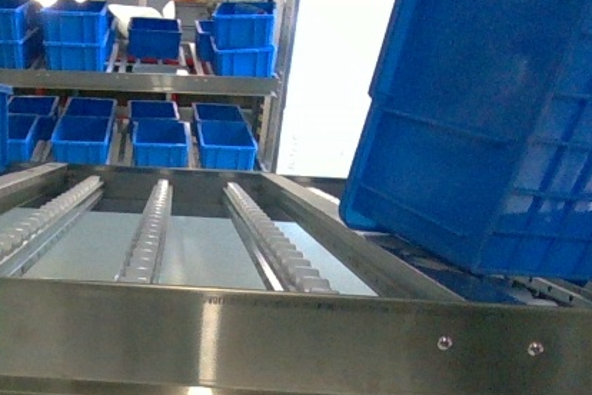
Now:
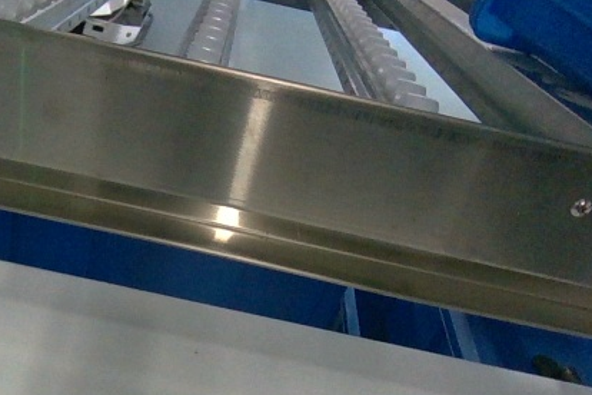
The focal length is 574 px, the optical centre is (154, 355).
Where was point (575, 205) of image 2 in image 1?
[439, 341]
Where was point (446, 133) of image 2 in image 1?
[325, 306]
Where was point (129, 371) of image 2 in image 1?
out of view
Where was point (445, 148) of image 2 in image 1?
[327, 316]
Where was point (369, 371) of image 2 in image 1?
out of view
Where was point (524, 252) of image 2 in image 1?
[415, 384]
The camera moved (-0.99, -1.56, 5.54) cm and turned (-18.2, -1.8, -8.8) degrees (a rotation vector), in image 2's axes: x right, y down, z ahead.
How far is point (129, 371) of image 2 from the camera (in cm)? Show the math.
In image 1: out of view, so can't triangulate
Depth by eye: about 36.8 cm
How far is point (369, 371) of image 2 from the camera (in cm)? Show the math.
In image 1: out of view, so can't triangulate
Depth by eye: about 39.7 cm
